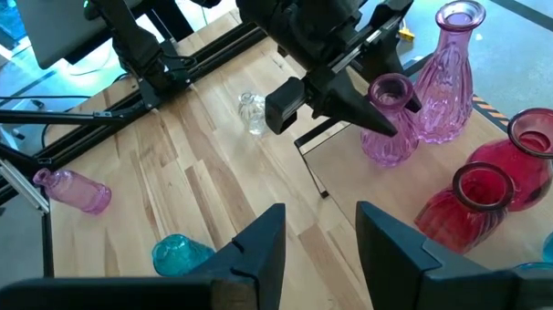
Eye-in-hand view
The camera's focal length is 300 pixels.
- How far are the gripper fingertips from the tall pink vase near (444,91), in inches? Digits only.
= 9.3
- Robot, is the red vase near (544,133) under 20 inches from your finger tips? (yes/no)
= yes
